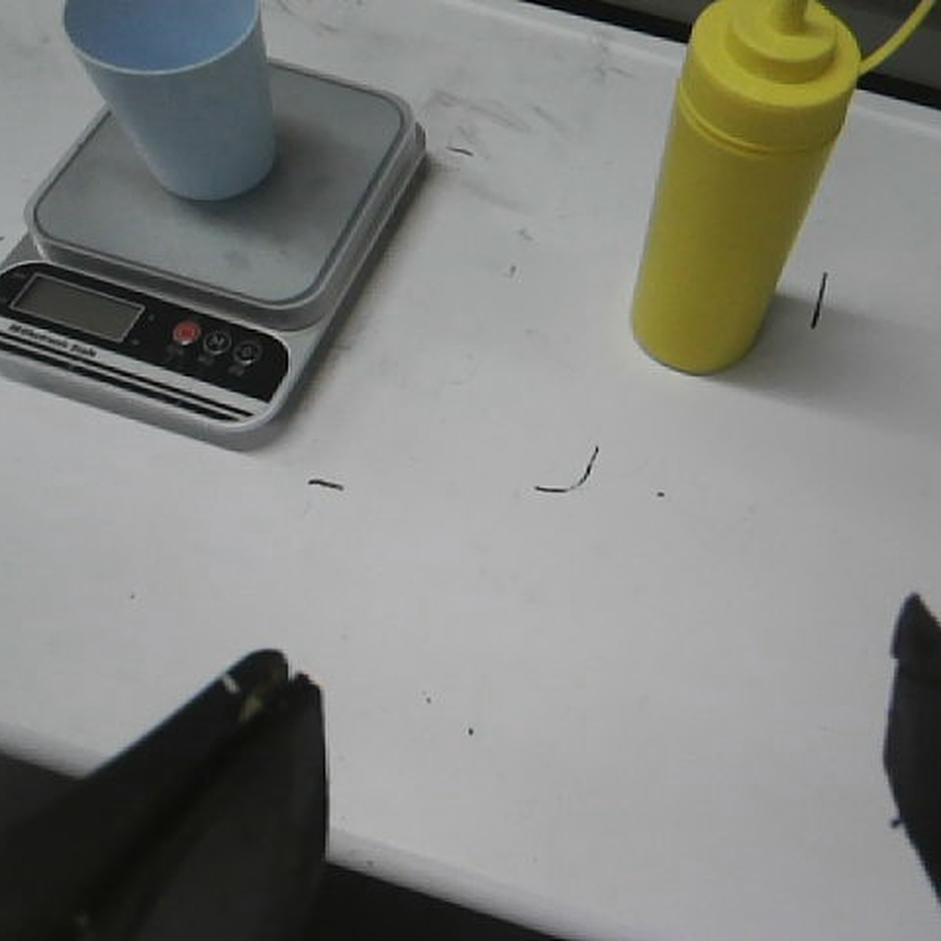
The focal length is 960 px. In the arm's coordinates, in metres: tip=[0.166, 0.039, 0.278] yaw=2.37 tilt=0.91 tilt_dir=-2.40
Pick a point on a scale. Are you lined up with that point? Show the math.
Scale: at (144, 302)
Where the gripper would land if it went straight down: (551, 932)
Gap right in the picture ≈ -0.184 m
Gap up in the picture ≈ 0.252 m
Picture right, in the arm's axes = (cos(yaw), sin(yaw)) = (cos(2.37), sin(2.37)) = (-0.717, 0.697)
Picture up, in the arm's axes = (-sin(yaw), cos(yaw)) = (-0.697, -0.717)
Move = gap right × picture right + gap up × picture up = -0.184 × (-0.717, 0.697) + 0.252 × (-0.697, -0.717) = (-0.044, -0.309) m
Goal = tip + move = (0.166, 0.039) + (-0.044, -0.309) = (0.122, -0.270) m
Distance to move = √((-0.044)² + (-0.309)²) = 0.312 m
Lined up (within 0.02 m)? 0.312 ≥ 0.02, so no
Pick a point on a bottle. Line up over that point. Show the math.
Bottle: at (771, 67)
Where the gripper would land if it went straight down: (551, 932)
Gap right in the picture ≈ 0.069 m
Gap up in the picture ≈ 0.244 m
Picture right, in the arm's axes = (cos(yaw), sin(yaw)) = (cos(2.37), sin(2.37)) = (-0.717, 0.697)
Picture up, in the arm's axes = (-sin(yaw), cos(yaw)) = (-0.697, -0.717)
Move = gap right × picture right + gap up × picture up = 0.069 × (-0.717, 0.697) + 0.244 × (-0.697, -0.717) = (-0.220, -0.127) m
Goal = tip + move = (0.166, 0.039) + (-0.220, -0.127) = (-0.054, -0.088) m
Distance to move = √((-0.220)² + (-0.127)²) = 0.254 m
Already lined up (within 0.02 m)? 0.254 ≥ 0.02, so no
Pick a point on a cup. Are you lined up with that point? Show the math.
Cup: at (183, 73)
Where the gripper would land if it went straight down: (551, 932)
Gap right in the picture ≈ -0.145 m
Gap up in the picture ≈ 0.285 m
Picture right, in the arm's axes = (cos(yaw), sin(yaw)) = (cos(2.37), sin(2.37)) = (-0.717, 0.697)
Picture up, in the arm's axes = (-sin(yaw), cos(yaw)) = (-0.697, -0.717)
Move = gap right × picture right + gap up × picture up = -0.145 × (-0.717, 0.697) + 0.285 × (-0.697, -0.717) = (-0.095, -0.305) m
Goal = tip + move = (0.166, 0.039) + (-0.095, -0.305) = (0.071, -0.266) m
Distance to move = √((-0.095)² + (-0.305)²) = 0.319 m
Lined up (within 0.02 m)? 0.319 ≥ 0.02, so no
